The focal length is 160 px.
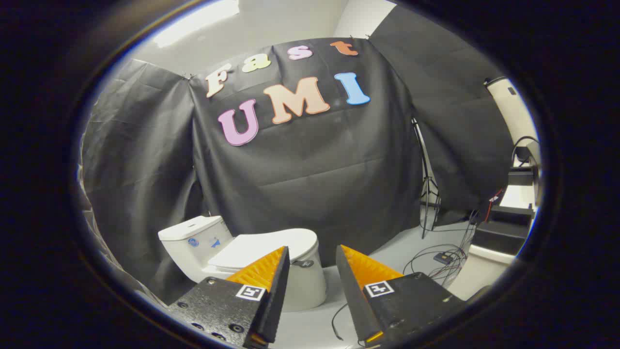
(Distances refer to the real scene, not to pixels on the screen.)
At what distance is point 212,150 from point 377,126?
1.057 m

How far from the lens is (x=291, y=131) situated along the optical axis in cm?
85.3

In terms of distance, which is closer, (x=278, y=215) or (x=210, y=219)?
(x=210, y=219)

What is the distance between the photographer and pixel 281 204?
864 millimetres

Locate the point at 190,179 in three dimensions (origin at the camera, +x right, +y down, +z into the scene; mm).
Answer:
(-749, 9, 716)

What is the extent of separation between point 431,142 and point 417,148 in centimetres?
12.4

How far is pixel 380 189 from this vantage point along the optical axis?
844 mm

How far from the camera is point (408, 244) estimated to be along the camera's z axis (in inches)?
33.27

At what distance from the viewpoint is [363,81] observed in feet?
2.702

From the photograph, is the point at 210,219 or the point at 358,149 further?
the point at 358,149

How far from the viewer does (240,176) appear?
0.872m

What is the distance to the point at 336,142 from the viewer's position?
2.762 feet

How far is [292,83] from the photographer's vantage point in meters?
0.843

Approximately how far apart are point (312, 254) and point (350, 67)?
1.268 metres

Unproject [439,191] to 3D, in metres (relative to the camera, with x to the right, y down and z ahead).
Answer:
(0.895, 0.114, 0.848)

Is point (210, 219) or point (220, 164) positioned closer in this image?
point (210, 219)

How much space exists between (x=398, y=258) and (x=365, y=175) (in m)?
0.637
